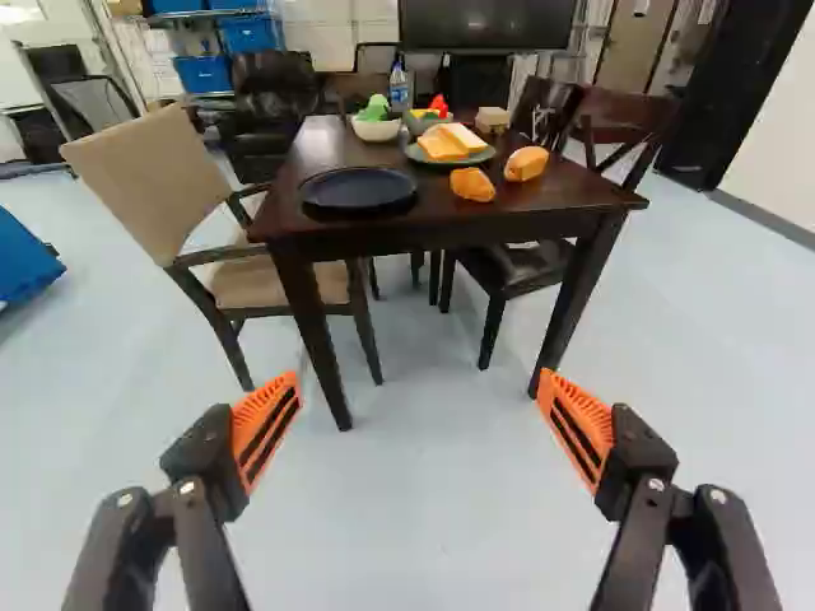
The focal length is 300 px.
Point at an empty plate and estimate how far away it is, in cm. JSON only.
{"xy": [358, 189], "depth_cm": 65.4}
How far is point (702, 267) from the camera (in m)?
1.729
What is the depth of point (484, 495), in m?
0.835
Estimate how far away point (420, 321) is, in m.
1.340
